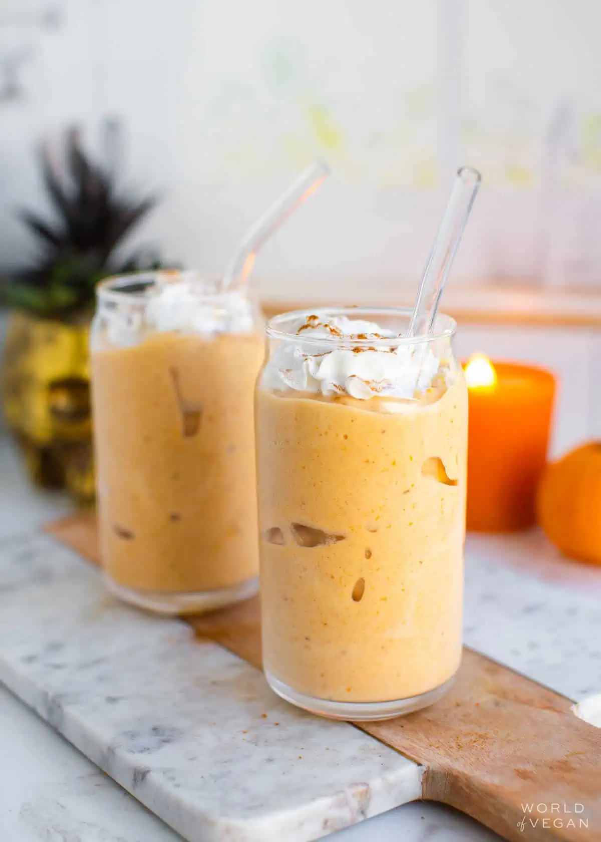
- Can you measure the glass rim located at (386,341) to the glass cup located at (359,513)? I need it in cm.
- 6.1 cm
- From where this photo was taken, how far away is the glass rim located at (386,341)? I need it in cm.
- 50.6 cm
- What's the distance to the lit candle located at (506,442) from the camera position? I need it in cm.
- 69.7 cm
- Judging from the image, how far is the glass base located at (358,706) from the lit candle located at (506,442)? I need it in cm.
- 20.1 cm
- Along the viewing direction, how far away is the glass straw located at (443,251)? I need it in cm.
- 52.1 cm
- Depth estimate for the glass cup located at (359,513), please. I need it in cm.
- 51.7 cm
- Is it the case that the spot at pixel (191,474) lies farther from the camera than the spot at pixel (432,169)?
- no
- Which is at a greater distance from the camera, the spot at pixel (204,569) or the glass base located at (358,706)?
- the spot at pixel (204,569)
